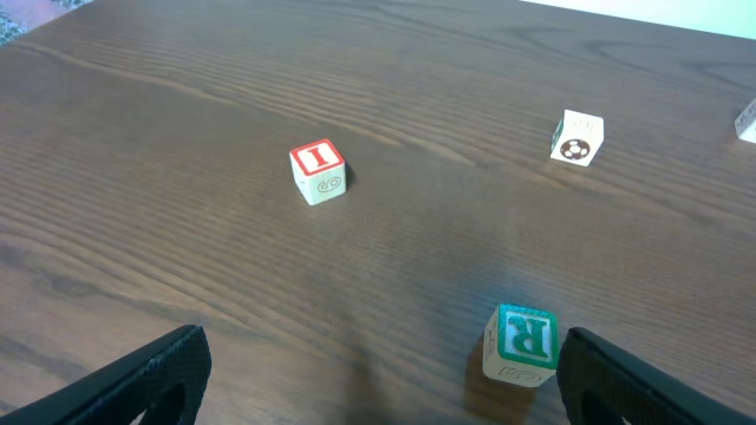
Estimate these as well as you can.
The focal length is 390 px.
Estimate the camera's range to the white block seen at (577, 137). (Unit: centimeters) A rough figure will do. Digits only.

29

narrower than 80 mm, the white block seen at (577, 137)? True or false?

True

